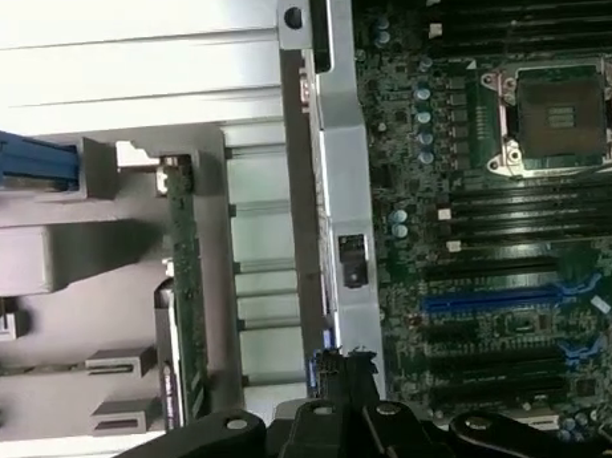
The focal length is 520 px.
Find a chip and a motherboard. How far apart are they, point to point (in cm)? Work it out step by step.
Chip: pixel (562, 112), depth ≈ 34.4 cm
Motherboard: pixel (556, 150), depth ≈ 34.5 cm
Gap in the image plane ≈ 2.6 cm
Depth gap = 34.5 − 34.4 = 0.1 cm
Total distance = √(gap in the image plane² + depth gap²) = √(2.6² + 0.1²) = 2.6 cm
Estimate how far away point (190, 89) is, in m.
0.359
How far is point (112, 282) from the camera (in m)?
0.356
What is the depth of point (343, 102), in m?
0.204
